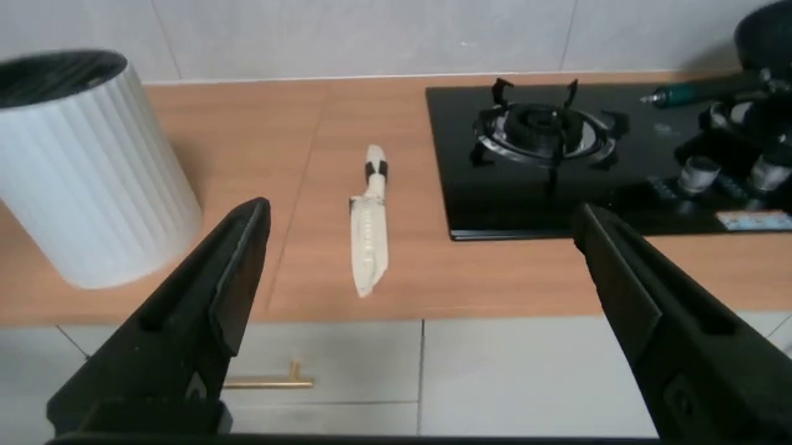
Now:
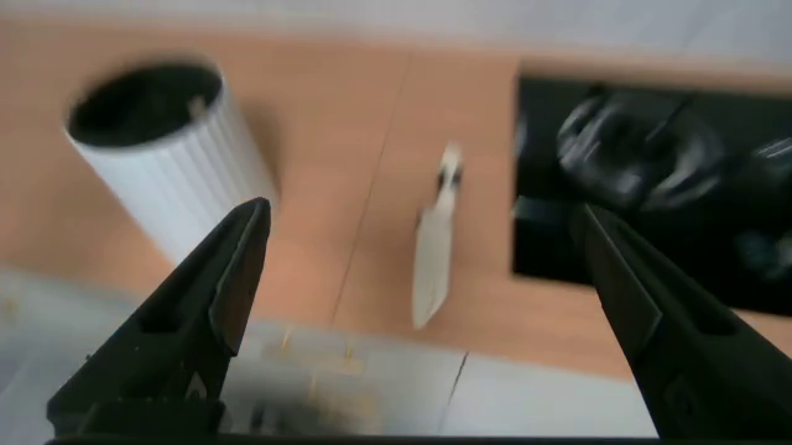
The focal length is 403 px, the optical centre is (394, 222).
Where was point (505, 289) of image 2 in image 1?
[446, 252]
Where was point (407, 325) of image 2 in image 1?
[351, 296]
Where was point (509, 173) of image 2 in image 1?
[432, 163]
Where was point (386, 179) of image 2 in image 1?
[314, 182]
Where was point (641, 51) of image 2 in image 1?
[528, 73]
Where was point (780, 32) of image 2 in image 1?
[627, 48]
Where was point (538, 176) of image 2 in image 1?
[460, 162]
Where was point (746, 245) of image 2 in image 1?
[653, 189]
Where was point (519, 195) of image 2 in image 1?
[445, 178]
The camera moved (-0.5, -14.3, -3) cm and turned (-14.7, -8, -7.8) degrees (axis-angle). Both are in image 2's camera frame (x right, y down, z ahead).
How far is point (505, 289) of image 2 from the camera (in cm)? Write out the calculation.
Match in image 1: (446, 252)
Lens distortion: small
With the camera's turn undone = (446, 252) rotated by (14.7, 8, 7.8) degrees = (508, 158)
Shift in y = 158 − 289 = -131 px
Pixels from centre = 158 − 222 = -64 px
Depth = (focal length × move down − pixels from centre × move ahead) / shift = (403 × (-14.3) − (-64) × (-3)) / (-131) = (-5762.9 − 192) / (-131) = -5954.9 / (-131) = 45.5 cm
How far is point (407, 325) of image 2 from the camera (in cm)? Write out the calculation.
Match in image 1: (351, 296)
Lens distortion: small
With the camera's turn undone = (351, 296) rotated by (14.7, 8, 7.8) degrees = (405, 189)
Shift in y = 189 − 325 = -136 px
Pixels from centre = 189 − 222 = -33 px
Depth = (focal length × move down − pixels from centre × move ahead) / shift = (403 × (-14.3) − (-33) × (-3)) / (-136) = (-5762.9 − 99) / (-136) = -5861.9 / (-136) = 43.1 cm
